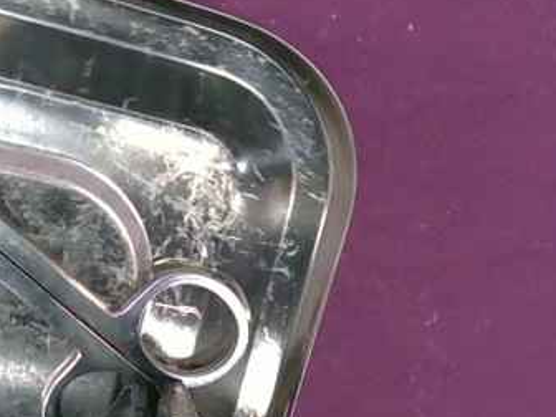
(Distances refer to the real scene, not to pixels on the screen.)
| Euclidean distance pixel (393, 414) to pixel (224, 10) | 0.105 m. |
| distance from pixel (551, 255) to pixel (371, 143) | 0.057 m. |
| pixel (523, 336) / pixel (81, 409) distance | 0.112 m. |
